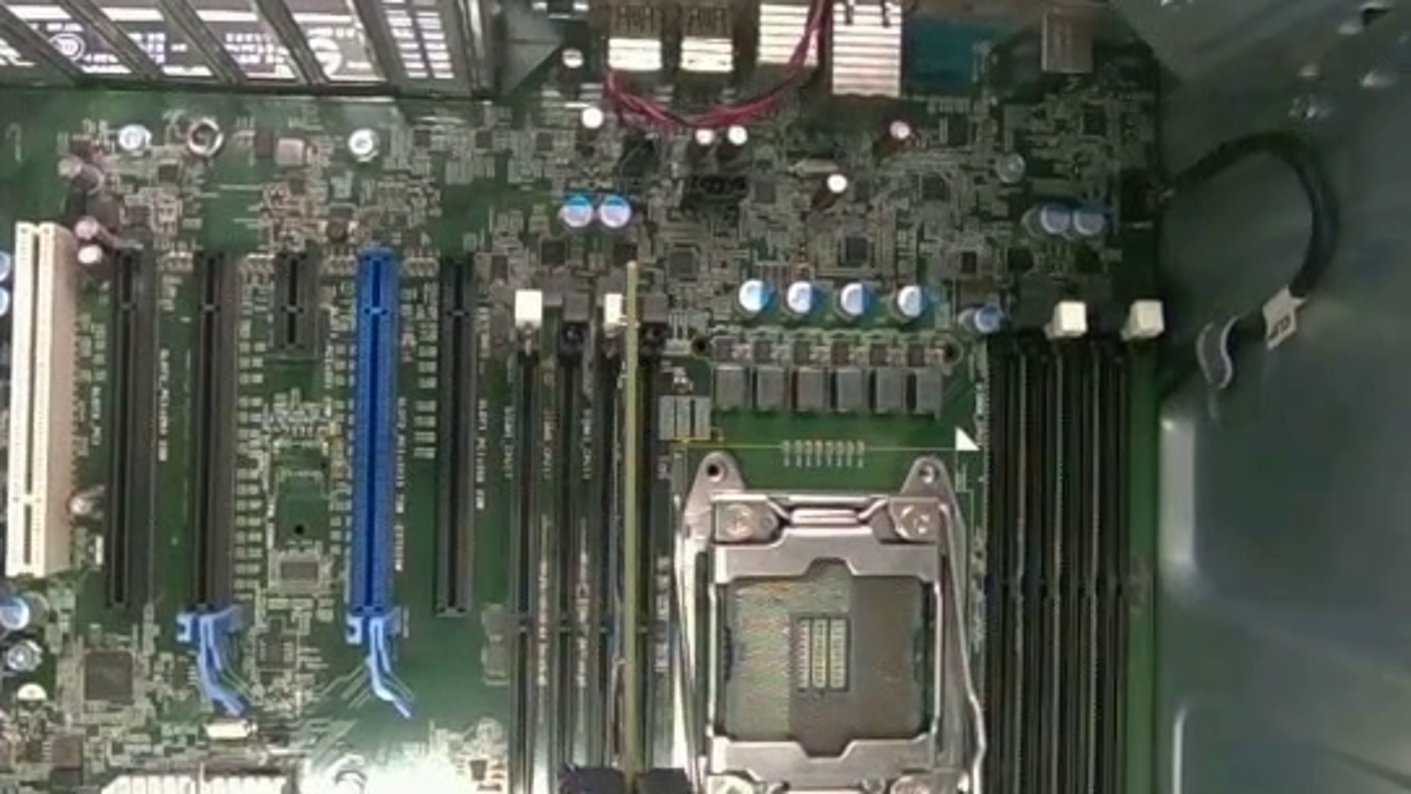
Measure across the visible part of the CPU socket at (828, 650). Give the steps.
True size ≈ 7.6 cm
Opposite edges: (678, 650), (967, 650)
Size in pixels = 967 - 678 = 289 px
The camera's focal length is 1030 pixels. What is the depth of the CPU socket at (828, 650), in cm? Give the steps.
Depth = focal length · true size / size in pixels = 1030 · 7.6 / 289 = 27.1 cm
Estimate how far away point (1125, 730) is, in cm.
26.8
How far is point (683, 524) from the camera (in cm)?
26.2
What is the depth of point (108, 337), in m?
0.260
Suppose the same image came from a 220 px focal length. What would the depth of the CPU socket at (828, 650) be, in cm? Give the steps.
Depth = focal length · true size / size in pixels = 220 · 7.6 / 289 = 5.8 cm
